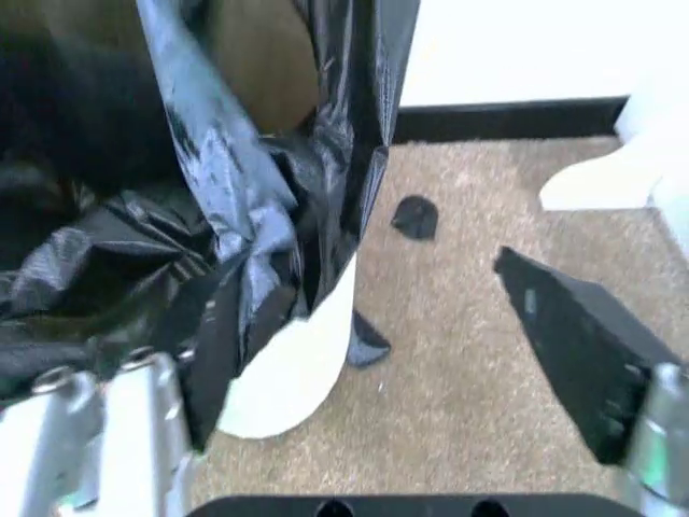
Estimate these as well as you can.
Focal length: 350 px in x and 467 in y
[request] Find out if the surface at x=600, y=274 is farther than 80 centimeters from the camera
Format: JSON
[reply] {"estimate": false}
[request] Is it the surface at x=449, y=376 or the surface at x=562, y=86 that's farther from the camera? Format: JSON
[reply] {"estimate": "surface at x=562, y=86"}
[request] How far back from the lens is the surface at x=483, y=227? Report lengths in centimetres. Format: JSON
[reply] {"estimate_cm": 48.8}
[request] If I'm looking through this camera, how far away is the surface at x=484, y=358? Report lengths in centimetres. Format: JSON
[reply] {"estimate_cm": 40.8}
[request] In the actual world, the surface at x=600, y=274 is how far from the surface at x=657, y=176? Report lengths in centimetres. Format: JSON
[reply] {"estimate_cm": 12.6}
